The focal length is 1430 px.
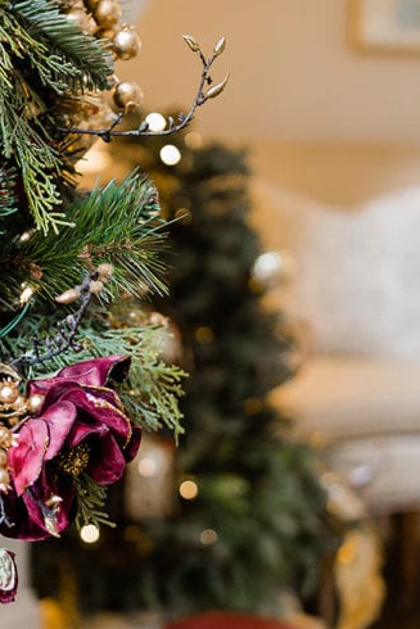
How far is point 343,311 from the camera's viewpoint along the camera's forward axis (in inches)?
153

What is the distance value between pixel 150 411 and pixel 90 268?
141 millimetres

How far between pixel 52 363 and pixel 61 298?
5 centimetres

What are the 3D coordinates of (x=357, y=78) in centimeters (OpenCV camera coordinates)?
(45, -71, 454)

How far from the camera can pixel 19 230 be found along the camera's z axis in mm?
1213

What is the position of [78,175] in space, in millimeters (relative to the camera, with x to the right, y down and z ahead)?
(-117, -123, 1291)

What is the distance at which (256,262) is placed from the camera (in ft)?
9.61

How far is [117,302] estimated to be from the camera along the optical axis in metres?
1.25

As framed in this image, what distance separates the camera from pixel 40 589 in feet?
8.73

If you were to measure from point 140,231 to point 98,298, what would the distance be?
0.21 ft

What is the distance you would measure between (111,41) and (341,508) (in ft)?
5.91

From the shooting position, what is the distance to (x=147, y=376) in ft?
3.89

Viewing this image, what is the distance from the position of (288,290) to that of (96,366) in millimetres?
2771

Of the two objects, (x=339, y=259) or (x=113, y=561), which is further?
(x=339, y=259)

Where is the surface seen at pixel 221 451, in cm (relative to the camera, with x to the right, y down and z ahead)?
(2, 27, 280)

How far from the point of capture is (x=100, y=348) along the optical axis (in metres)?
1.15

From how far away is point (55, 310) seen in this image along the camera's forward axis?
3.88 feet

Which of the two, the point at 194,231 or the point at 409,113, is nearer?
the point at 194,231

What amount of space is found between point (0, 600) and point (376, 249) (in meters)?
2.92

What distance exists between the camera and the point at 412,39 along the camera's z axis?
452cm

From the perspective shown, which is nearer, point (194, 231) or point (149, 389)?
point (149, 389)

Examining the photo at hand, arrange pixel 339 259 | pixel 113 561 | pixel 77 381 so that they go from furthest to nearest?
pixel 339 259, pixel 113 561, pixel 77 381

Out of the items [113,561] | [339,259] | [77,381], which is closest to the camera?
[77,381]
